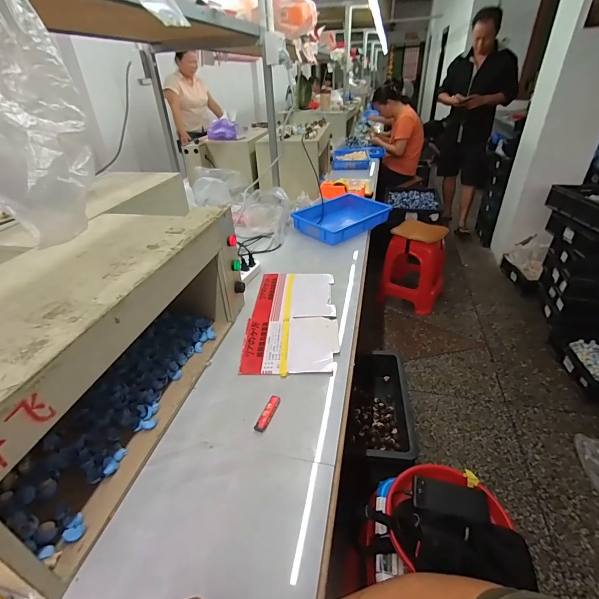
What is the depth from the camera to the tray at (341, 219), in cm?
139.7
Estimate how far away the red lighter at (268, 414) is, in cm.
64.9
